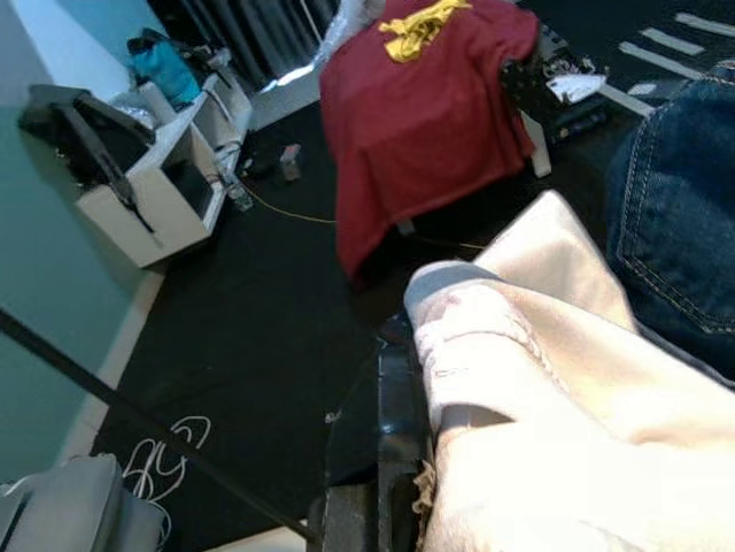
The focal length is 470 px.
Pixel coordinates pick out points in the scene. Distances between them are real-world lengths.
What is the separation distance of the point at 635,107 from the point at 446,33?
0.665m

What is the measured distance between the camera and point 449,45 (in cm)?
112.5

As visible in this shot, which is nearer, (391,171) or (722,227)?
(722,227)

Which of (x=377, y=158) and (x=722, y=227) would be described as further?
(x=377, y=158)

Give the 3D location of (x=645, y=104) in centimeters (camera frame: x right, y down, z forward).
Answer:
(83.0, -49.7, 137.2)

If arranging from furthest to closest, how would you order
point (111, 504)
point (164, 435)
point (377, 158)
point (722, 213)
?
point (377, 158) → point (111, 504) → point (164, 435) → point (722, 213)

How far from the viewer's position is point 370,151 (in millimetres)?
1134

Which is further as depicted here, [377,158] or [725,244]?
[377,158]

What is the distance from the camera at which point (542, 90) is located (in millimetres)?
987

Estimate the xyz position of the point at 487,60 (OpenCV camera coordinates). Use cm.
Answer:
(27.0, -47.4, 103.9)

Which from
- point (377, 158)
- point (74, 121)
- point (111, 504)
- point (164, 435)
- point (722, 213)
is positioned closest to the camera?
point (722, 213)

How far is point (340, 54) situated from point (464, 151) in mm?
651

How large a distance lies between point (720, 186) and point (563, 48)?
1020mm

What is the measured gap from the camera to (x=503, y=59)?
100.7cm

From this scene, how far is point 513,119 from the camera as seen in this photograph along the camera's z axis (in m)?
1.058

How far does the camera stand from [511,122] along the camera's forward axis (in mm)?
1066

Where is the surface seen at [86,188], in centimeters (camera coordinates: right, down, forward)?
(-105.5, -30.9, 172.2)

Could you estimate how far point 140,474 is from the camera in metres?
1.214

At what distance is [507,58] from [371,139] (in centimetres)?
35.2

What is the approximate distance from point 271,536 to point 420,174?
87.2 centimetres

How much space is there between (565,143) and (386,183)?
646 millimetres

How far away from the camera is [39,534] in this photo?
759mm

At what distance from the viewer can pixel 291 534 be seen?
0.935 meters
